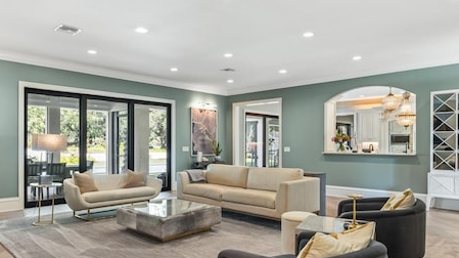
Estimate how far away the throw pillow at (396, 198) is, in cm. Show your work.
Edge pixels: (380, 209), (415, 197)
Physical size ≈ 35.2 cm
Apparent size = √((415 − 380)² + (209 − 197)²) = 37 px
Focal length ≈ 330 px
Depth = focal length × physical size ÷ apparent size = 330 × 35.2 ÷ 37 = 313.9 cm
